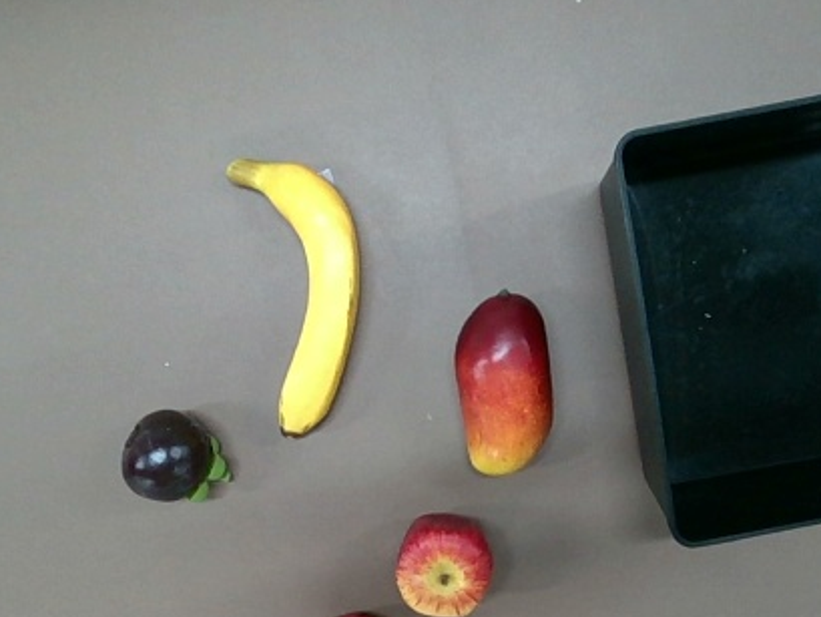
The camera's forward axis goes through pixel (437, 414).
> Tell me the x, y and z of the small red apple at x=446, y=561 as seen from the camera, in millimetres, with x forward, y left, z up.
[512, -6, -97]
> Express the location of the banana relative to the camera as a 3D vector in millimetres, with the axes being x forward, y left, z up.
[512, 85, 139]
